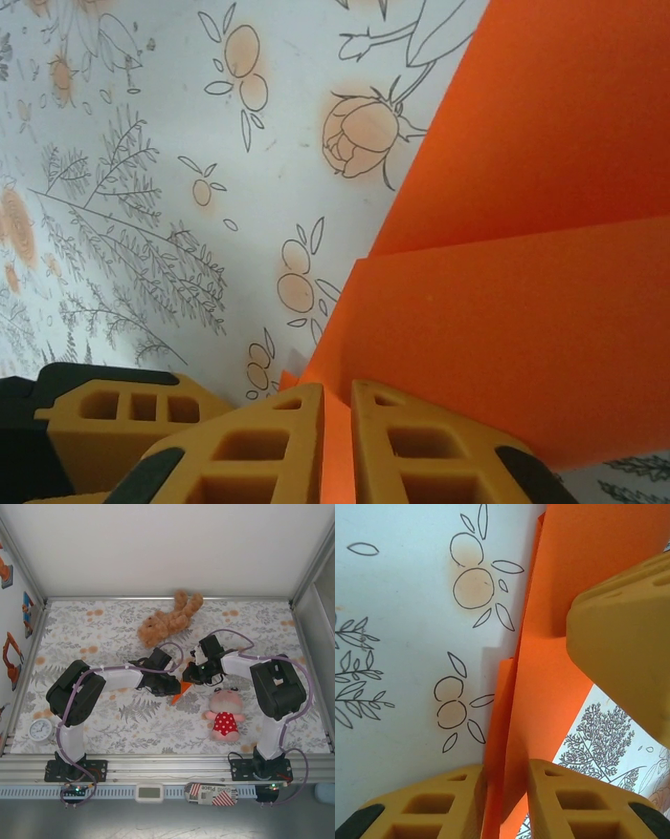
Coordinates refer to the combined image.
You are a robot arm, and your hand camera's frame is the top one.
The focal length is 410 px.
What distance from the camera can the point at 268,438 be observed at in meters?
0.073

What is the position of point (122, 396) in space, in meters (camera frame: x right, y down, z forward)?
(-0.064, 0.043, 0.123)

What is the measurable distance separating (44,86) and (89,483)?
0.154 metres

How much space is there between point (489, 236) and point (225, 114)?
0.249 feet

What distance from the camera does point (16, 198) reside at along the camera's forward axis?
0.736 feet

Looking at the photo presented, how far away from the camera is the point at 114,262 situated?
17.1 centimetres

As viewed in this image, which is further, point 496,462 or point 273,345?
point 273,345

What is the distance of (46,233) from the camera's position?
0.212 m

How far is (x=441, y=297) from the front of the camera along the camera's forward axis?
0.233ft

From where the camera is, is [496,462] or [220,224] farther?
[220,224]

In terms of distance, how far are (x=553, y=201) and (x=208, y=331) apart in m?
0.115

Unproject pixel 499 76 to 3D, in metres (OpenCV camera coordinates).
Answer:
(0.025, -0.026, 0.062)

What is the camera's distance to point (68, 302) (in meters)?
0.216

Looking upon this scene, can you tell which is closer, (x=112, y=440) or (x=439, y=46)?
(x=439, y=46)

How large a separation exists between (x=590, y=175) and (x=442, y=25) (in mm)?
36

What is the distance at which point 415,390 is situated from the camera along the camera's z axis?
0.260 ft

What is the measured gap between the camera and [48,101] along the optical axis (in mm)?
171

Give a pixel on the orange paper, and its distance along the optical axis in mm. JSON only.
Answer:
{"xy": [525, 336], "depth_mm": 62}
